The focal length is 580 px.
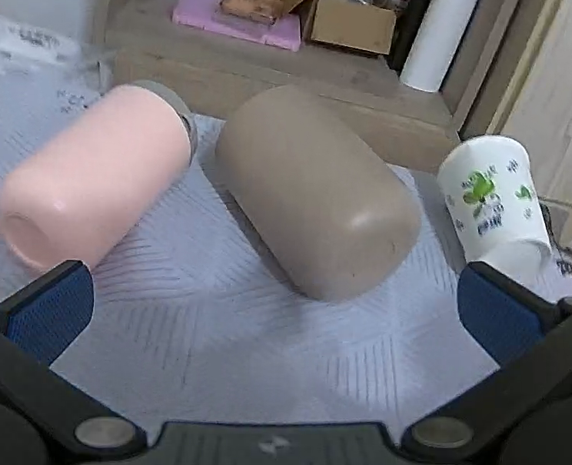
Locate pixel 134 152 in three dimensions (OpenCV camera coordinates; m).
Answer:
(-0.074, -0.038, 0.273)

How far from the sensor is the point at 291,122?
30.1cm

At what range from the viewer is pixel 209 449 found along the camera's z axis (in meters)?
0.062

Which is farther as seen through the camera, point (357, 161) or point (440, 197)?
point (440, 197)

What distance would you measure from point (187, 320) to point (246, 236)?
0.239 feet

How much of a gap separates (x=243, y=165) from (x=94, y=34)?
1.494 ft

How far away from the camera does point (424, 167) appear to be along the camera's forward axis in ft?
2.416

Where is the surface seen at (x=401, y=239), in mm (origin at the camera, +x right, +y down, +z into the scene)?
(58, 4, 287)

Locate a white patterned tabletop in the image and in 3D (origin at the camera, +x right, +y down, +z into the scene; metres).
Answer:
(185, 349), at (-0.046, 0.055, 0.262)

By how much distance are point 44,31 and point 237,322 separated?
0.757m

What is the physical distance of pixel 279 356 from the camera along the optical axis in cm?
27.6

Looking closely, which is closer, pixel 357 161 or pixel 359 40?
pixel 357 161

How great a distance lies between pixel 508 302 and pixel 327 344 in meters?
0.176

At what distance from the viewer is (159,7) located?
73.3 cm

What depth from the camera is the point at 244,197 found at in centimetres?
31.3

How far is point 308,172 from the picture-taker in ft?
0.932

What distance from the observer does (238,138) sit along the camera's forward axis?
1.016ft
